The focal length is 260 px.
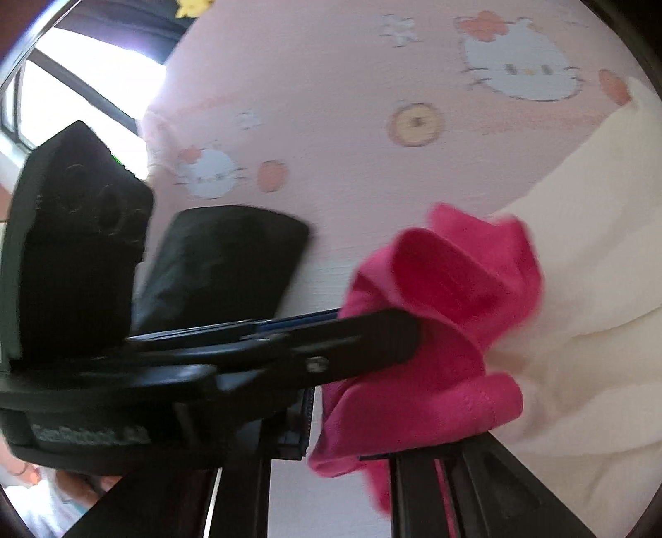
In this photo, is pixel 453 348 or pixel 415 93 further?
pixel 415 93

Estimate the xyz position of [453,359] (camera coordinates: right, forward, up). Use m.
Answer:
(0.039, 0.072, -0.025)

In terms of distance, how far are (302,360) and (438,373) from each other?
4.4cm

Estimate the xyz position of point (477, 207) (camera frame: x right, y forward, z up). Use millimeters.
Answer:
(133, 196, 65)

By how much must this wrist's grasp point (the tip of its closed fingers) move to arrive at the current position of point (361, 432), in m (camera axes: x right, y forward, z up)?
(0.008, -0.064, -0.009)

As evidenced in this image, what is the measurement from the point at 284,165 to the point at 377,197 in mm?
163

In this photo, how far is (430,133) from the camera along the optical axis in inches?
9.19

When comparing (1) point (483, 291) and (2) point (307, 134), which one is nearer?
(1) point (483, 291)

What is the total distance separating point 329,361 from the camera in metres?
0.063

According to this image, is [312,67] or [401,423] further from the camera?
[312,67]

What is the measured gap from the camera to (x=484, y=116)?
0.661 ft

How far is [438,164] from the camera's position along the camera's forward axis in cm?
22.5

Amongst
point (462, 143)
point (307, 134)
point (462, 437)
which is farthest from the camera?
point (307, 134)

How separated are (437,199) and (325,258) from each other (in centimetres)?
12.7

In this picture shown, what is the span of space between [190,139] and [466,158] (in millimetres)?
463

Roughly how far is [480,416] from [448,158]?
24.2cm

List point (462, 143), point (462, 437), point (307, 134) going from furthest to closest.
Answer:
point (307, 134) > point (462, 143) > point (462, 437)

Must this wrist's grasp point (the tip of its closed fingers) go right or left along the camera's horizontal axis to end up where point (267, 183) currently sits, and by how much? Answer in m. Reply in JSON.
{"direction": "left", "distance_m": 0.095}

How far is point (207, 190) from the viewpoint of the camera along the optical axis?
41.9 centimetres

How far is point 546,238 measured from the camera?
0.146 m

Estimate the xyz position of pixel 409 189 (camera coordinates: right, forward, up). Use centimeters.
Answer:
(8.0, 23.7, 9.0)

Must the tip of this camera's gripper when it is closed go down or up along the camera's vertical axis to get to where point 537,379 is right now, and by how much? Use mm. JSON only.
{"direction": "down", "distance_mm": 26}

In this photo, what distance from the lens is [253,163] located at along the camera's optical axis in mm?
363

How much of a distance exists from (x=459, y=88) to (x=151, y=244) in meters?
0.578

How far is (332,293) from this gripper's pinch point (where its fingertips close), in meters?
0.112

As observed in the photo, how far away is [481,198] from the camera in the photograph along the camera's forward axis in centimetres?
19.6

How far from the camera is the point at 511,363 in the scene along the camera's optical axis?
123 millimetres
